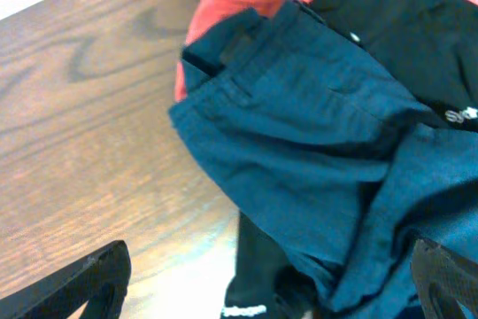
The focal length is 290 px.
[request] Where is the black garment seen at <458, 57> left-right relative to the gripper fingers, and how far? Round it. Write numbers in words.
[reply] Twenty-one centimetres right.
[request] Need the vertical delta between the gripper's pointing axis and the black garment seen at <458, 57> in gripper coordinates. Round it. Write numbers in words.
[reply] Four centimetres up.
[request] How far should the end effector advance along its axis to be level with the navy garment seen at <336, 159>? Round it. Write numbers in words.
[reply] Seventeen centimetres.
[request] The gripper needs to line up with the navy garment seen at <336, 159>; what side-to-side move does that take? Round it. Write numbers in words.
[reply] Six centimetres right.
